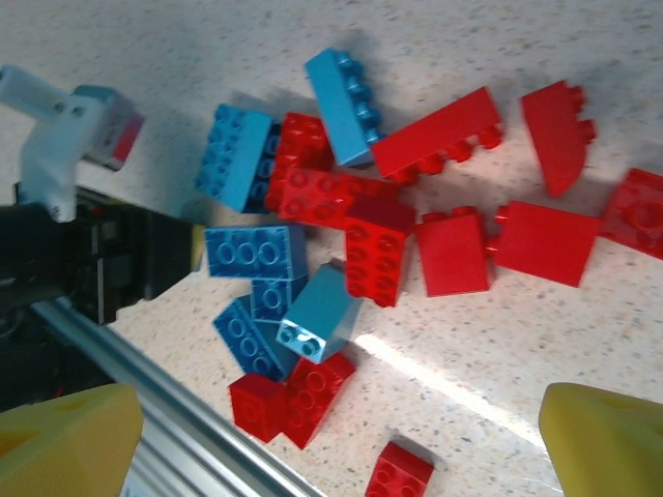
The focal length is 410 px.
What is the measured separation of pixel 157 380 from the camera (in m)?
0.36

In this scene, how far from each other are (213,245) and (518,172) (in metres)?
0.18

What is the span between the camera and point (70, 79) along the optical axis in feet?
1.25

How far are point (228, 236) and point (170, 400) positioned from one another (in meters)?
0.19

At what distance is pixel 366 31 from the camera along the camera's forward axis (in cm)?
24.5

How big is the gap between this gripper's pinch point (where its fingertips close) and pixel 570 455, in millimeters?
49

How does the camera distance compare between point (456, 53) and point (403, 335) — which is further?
point (403, 335)

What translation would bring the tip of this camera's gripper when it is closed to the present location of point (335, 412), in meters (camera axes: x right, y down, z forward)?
(0.000, 0.075, 0.185)

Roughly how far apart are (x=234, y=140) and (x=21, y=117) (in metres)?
0.32

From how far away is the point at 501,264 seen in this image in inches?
7.54

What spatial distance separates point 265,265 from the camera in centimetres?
24.3

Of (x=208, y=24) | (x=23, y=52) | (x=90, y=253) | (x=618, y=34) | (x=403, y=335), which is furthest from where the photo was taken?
(x=23, y=52)

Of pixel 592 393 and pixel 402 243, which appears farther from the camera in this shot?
pixel 402 243

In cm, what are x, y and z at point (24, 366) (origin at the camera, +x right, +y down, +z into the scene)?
(-29.5, 10.8, 38.3)

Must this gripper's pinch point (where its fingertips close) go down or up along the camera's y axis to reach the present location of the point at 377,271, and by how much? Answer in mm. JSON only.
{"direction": "up", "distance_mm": 25}

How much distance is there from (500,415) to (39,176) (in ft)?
0.95

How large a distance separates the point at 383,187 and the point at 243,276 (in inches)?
3.91

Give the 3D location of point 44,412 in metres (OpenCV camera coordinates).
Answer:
(-0.054, 0.030, 0.074)

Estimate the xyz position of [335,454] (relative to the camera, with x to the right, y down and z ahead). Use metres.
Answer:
(0.001, 0.141, 0.281)

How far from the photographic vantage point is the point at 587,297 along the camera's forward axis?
0.667 ft

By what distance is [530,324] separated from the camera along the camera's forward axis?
21.7 centimetres

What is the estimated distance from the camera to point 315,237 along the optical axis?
0.27 meters

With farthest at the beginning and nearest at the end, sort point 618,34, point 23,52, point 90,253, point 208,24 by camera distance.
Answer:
point 23,52 > point 208,24 > point 90,253 > point 618,34

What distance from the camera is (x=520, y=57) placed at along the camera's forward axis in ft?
0.68

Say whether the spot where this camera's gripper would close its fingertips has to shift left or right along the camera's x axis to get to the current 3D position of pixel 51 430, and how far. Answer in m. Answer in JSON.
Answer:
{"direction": "left", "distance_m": 0.049}

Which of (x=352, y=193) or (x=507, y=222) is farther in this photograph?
(x=352, y=193)

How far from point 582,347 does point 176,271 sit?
248 mm
